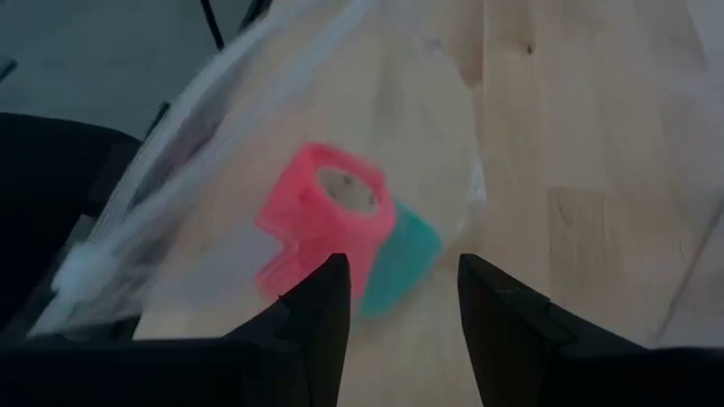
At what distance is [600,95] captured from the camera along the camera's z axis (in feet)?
0.930

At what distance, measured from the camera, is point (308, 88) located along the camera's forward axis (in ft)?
1.010

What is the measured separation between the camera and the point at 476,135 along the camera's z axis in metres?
0.274

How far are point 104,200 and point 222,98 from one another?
0.136 meters

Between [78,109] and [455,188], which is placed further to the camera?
[78,109]

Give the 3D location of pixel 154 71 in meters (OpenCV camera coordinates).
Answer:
(-0.867, -0.551, 1.495)

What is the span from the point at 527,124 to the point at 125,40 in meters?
1.903

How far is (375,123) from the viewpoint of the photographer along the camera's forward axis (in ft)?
0.925

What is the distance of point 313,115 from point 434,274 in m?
0.157

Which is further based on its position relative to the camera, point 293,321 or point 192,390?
point 293,321

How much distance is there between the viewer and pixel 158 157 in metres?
0.236

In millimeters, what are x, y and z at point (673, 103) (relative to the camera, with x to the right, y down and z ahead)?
(233, -78, 275)

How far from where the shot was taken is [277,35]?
343 millimetres

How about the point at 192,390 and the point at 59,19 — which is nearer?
the point at 192,390

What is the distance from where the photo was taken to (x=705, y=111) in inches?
10.63

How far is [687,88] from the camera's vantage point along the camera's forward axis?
0.281m

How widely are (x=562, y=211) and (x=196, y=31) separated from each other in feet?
5.847

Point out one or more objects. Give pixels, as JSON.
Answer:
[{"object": "rolls", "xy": [329, 215]}]
